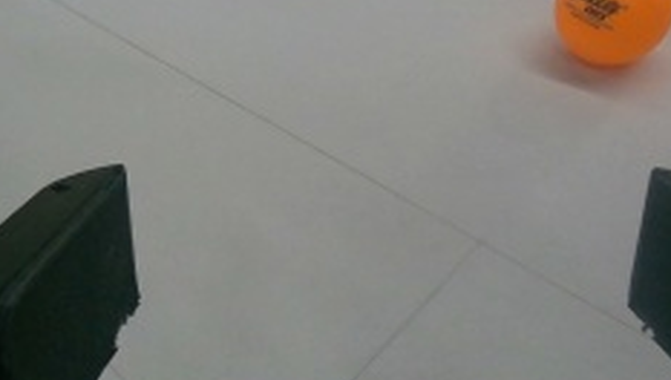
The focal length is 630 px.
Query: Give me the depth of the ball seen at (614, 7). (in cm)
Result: approximately 20.8 cm
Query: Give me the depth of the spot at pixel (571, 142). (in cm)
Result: approximately 20.7 cm
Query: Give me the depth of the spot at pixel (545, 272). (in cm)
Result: approximately 17.2 cm
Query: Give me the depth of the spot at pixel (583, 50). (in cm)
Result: approximately 22.3 cm
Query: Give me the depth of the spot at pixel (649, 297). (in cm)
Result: approximately 9.7 cm
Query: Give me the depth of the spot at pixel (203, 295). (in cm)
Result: approximately 17.2 cm
